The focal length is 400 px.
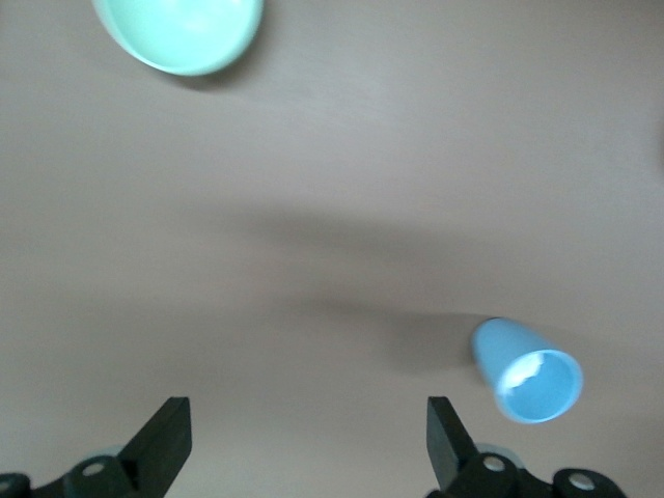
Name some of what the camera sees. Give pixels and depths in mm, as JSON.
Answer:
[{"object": "green bowl", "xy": [182, 31], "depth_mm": 382}]

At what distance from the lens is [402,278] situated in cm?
46.0

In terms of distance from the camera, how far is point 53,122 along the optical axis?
41.0 centimetres

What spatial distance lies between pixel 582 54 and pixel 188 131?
1.341ft

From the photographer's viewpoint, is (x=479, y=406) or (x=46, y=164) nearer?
(x=46, y=164)

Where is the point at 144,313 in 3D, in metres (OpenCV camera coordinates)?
(-0.222, 0.070, 0.465)

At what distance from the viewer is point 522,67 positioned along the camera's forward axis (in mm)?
405

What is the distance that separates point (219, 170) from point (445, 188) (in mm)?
243

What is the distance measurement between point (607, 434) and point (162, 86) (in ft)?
2.222

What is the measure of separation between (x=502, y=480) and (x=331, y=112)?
37.6 centimetres

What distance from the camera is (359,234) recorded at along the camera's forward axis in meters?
0.446

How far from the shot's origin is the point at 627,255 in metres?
0.457

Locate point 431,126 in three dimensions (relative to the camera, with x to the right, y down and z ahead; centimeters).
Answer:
(10.0, -13.3, 41.8)

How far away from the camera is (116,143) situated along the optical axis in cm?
41.6

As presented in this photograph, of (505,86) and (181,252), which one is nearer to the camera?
(505,86)

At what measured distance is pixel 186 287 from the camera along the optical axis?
45.8 cm

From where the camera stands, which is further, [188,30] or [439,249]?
[439,249]

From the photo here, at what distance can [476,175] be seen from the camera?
17.00 inches
